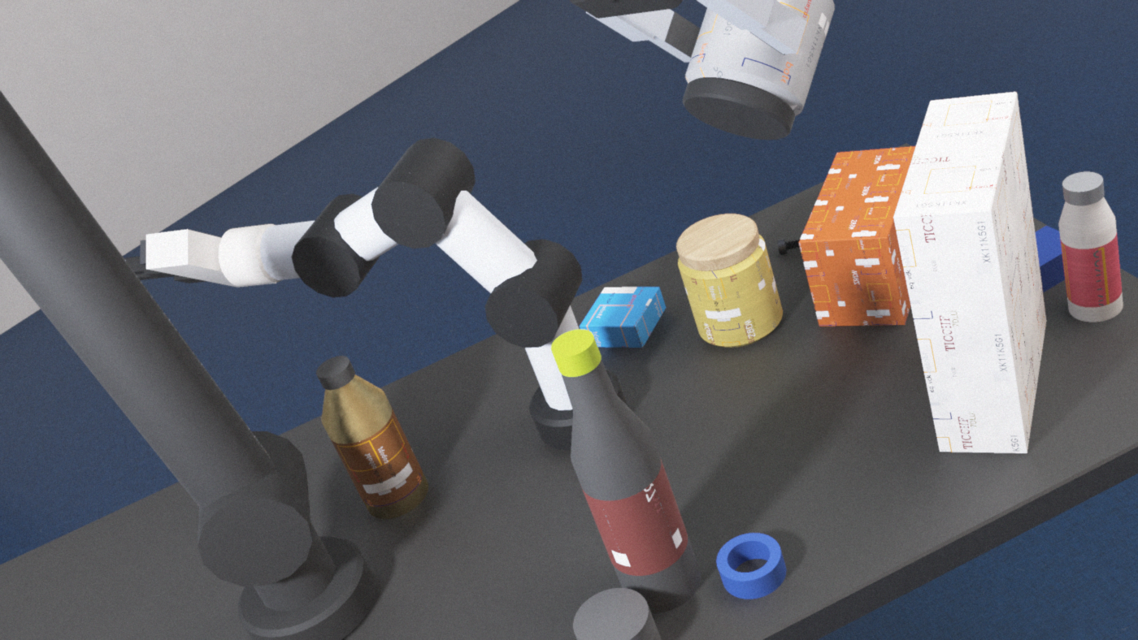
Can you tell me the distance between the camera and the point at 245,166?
141.97 inches

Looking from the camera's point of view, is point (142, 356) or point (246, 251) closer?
point (142, 356)

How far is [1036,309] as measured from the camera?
104.3 cm

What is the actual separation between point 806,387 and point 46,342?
2486 millimetres

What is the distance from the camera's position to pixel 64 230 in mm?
848

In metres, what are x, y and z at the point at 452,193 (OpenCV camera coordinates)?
(-0.094, -0.102, 1.047)

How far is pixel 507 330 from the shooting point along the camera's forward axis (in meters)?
1.088

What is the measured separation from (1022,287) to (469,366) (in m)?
0.558

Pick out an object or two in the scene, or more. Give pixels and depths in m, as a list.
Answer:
- box (974,273): 0.895 m
- bottle (370,441): 1.101 m

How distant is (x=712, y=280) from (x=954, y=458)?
27.1cm

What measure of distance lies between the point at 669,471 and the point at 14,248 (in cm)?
53.5

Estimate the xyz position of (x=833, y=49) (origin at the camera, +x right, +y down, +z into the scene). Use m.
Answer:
(0.639, -0.652, 3.124)

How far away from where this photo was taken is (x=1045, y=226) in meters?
1.158

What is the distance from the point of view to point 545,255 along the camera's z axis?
3.576 feet

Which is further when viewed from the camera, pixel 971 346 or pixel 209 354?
pixel 209 354

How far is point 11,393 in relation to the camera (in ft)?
9.713

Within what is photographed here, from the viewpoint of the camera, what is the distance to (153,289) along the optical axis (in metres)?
3.188

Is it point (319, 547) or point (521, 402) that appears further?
point (521, 402)
